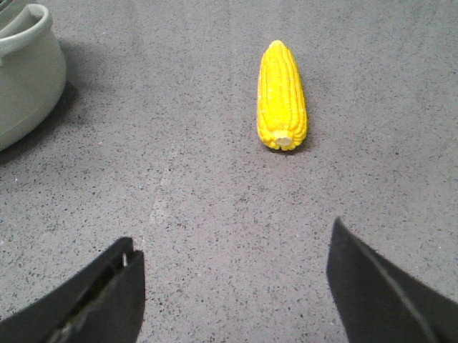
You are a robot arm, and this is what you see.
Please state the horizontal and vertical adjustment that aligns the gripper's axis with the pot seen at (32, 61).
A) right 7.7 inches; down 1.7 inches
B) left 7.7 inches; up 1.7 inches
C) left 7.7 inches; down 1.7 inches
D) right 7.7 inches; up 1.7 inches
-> B
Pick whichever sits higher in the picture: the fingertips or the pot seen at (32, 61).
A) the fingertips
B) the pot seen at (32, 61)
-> B
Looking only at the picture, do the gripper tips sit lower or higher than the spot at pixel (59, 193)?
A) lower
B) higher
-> A
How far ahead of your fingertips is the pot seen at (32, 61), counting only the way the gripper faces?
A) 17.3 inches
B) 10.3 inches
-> B
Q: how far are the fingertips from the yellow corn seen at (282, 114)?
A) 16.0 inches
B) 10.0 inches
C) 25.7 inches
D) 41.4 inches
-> B
